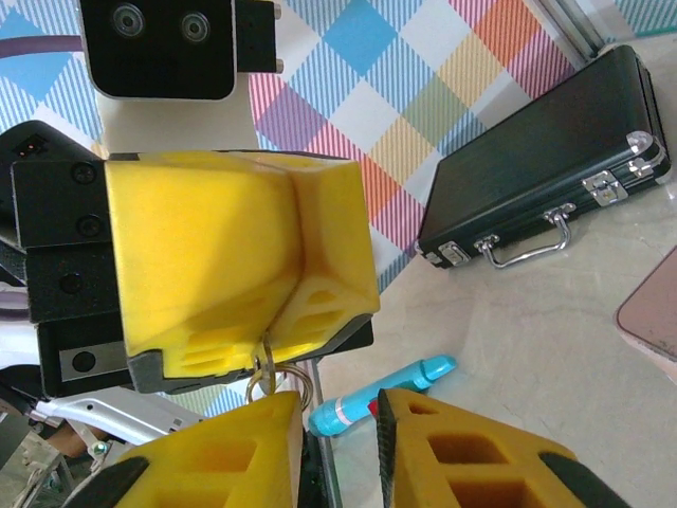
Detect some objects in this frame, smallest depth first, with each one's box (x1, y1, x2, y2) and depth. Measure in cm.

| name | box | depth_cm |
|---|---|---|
| pink smartphone | [616, 247, 677, 383] | 25.6 |
| black briefcase | [417, 46, 671, 268] | 42.3 |
| turquoise marker | [309, 355, 457, 437] | 55.2 |

